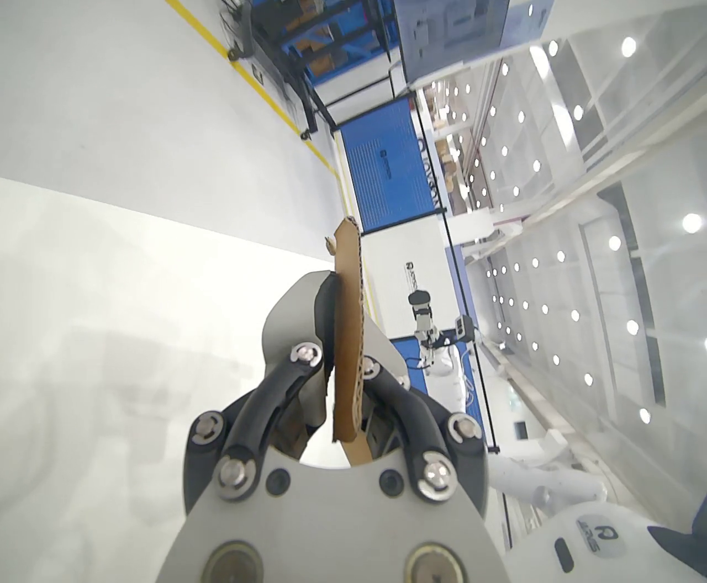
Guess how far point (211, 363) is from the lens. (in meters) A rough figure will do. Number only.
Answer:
0.3
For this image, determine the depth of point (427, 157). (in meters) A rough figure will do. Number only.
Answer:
3.1
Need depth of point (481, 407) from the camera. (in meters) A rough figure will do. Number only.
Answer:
3.0
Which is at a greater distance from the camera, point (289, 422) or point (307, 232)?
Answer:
point (307, 232)
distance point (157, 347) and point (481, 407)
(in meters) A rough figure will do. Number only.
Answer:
3.6
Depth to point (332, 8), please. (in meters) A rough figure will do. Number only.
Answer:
1.7
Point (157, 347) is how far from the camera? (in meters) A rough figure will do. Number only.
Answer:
0.2
